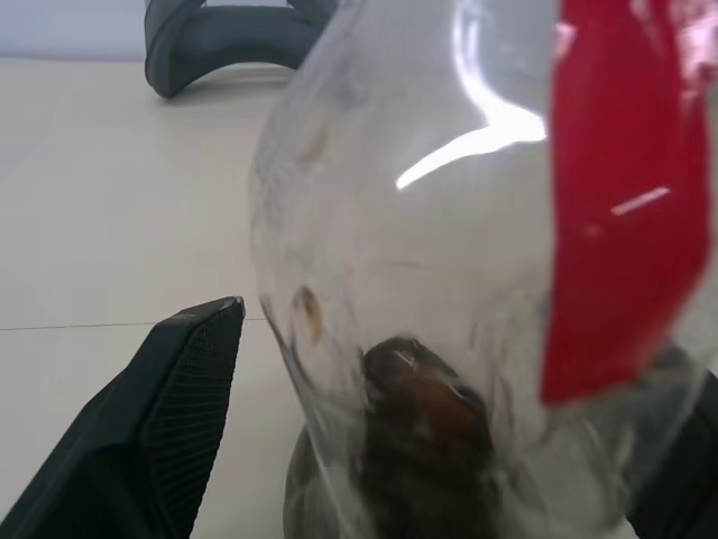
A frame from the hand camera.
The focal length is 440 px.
Q: The spot at pixel 211,375 closer than 200 millimetres to the lens?
A: yep
Q: Estimate the real-world distance between the spot at pixel 136,416 and the spot at pixel 166,53. Answer in millimeters.
A: about 357 millimetres
Q: Does the spot at pixel 144,359 fall at a range of less than 50 millimetres from the camera?
A: nope
Q: Which is nearer to us in this shot, the spot at pixel 215,374 or the spot at pixel 166,53?
A: the spot at pixel 215,374
Q: Now determine: the spot at pixel 136,416 or the spot at pixel 205,85, which is farther from the camera?
A: the spot at pixel 205,85
Q: What distance separates the spot at pixel 152,385 from the camera? Answer in millimeters.
A: about 63 millimetres
